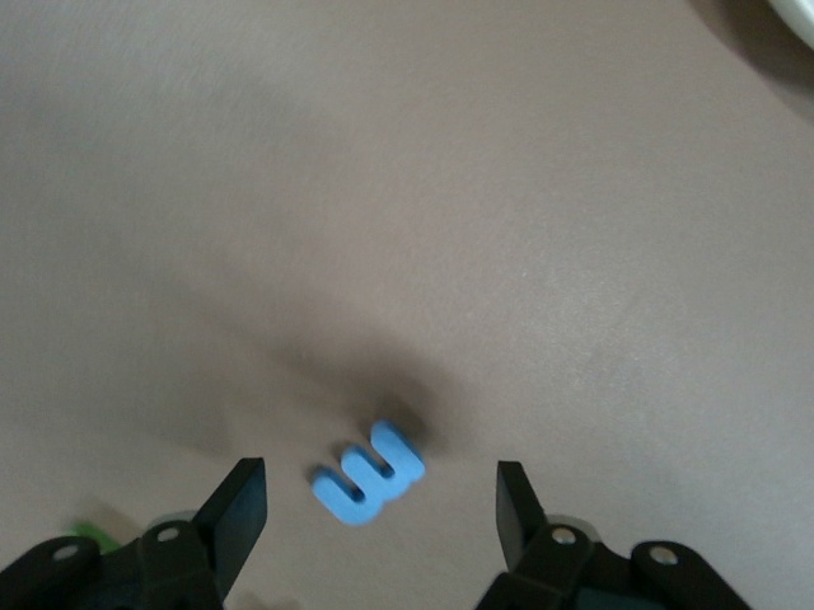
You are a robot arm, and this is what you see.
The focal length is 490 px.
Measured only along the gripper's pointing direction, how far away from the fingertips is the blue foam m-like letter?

Approx. 0.009 m

